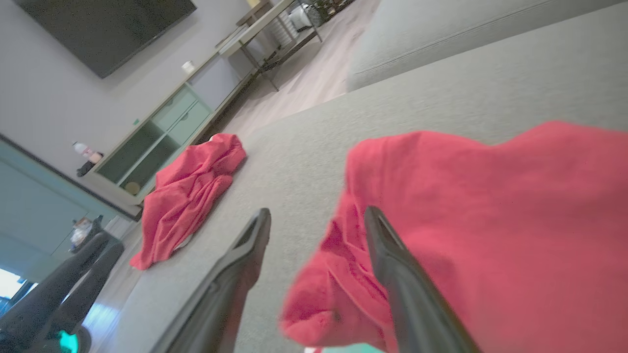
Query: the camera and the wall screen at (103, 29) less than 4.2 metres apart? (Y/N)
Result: Y.
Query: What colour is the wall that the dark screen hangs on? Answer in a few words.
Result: Pale grey
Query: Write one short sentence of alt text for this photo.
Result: A tilted view past a dark two-fingered gripper shows red cloths on a grey sofa in a living room.
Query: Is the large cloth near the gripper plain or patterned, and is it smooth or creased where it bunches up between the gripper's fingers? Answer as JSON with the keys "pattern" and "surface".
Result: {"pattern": "plain", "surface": "creased"}
